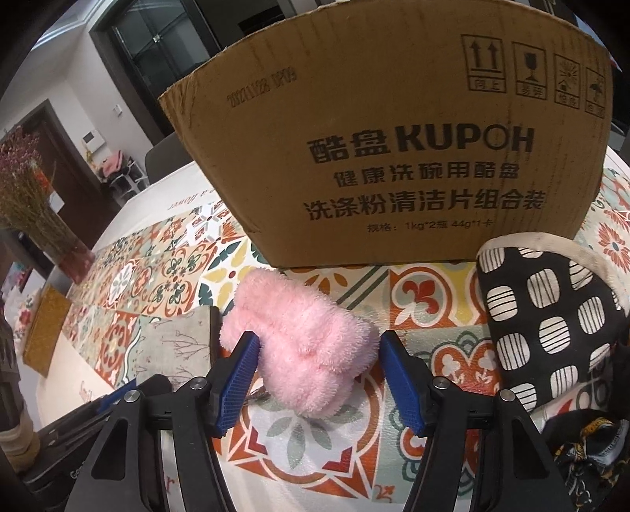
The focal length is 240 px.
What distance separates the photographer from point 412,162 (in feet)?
0.302

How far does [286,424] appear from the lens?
11.8cm

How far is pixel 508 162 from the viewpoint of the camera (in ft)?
0.245

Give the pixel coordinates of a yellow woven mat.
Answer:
[43,335]

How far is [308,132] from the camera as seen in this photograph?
9.1 cm

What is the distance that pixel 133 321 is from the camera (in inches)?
8.98

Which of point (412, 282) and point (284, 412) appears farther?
point (412, 282)

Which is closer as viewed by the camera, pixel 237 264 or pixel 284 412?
pixel 284 412

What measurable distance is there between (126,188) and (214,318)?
6.980 ft

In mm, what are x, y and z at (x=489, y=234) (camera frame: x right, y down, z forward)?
(98, -21, 113)

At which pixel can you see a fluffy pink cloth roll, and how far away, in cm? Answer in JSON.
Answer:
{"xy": [307, 347], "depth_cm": 9.5}

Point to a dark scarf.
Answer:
[591, 445]

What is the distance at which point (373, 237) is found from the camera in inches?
5.45

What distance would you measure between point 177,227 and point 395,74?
0.361m

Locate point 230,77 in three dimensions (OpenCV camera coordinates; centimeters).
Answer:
(-3.6, -7.9, 7.1)

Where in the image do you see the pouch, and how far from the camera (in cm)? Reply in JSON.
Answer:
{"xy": [173, 347], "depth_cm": 16.0}

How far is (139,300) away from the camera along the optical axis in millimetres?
249

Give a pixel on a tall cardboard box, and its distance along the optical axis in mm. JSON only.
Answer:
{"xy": [394, 158], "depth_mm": 93}

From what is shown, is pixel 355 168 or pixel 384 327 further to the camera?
pixel 384 327

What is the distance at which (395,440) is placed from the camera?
0.096 metres

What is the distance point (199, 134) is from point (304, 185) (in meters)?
0.061

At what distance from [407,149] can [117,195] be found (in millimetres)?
2334
